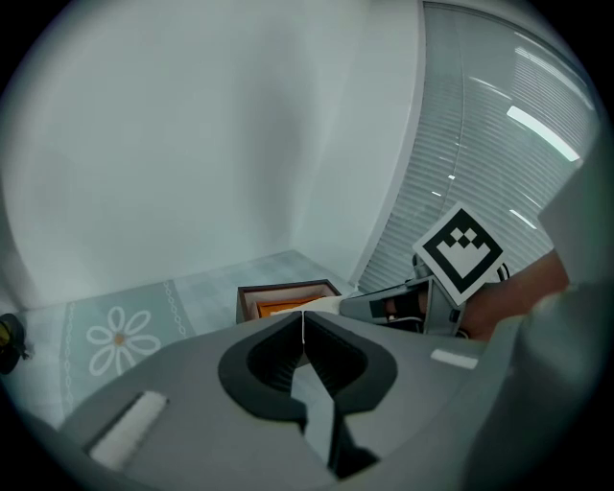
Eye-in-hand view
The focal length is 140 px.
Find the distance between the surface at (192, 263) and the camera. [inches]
Somewhere near 12.2in.
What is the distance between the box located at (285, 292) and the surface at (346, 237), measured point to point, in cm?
They're about 32.9cm apart.
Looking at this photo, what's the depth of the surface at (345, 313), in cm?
About 16.7cm from the camera.
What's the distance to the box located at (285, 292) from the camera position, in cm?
It's 27.5cm away.
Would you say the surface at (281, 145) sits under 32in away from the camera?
Yes
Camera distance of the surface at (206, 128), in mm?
It's about 206mm away.
